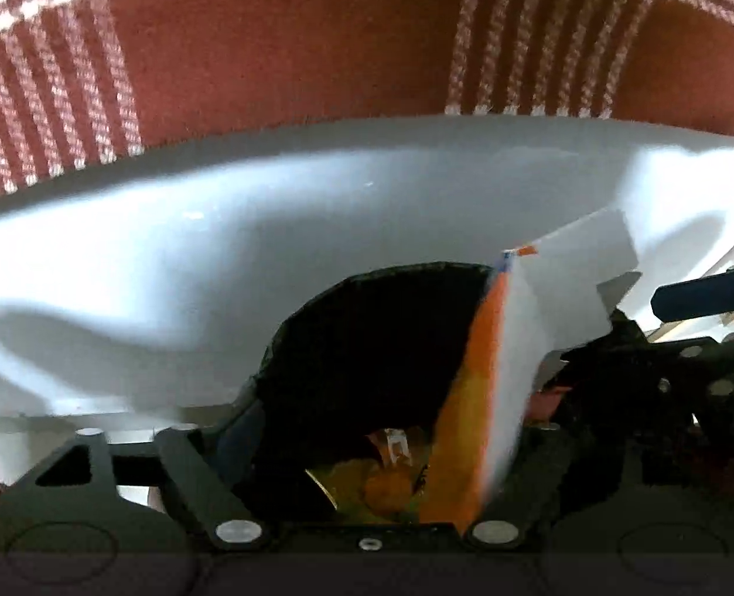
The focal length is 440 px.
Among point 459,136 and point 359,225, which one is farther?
point 359,225

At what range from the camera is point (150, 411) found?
0.548 m

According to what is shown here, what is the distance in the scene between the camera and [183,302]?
0.344m

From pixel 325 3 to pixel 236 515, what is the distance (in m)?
0.144

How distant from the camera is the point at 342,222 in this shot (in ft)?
0.969

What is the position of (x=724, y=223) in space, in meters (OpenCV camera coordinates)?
(0.425, -0.088, 0.384)

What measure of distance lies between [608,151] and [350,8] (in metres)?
0.233

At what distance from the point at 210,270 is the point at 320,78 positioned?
0.207 metres

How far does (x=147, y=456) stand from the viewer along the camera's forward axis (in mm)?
81

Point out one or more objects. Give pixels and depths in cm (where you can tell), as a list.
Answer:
- bin [373,311]
- red checked cloth [256,48]: 12.8 cm
- white plastic sheet [197,259]: 30.0 cm

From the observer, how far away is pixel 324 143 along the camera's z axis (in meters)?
0.235

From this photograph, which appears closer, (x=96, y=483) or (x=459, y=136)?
(x=96, y=483)

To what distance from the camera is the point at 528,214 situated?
1.051 feet

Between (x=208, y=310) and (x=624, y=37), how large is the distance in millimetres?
352

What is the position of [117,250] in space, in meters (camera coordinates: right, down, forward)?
(-0.177, -0.034, 0.274)

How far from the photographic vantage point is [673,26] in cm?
12.8

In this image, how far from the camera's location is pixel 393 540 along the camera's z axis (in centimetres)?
6.0

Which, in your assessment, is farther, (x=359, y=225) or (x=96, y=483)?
(x=359, y=225)
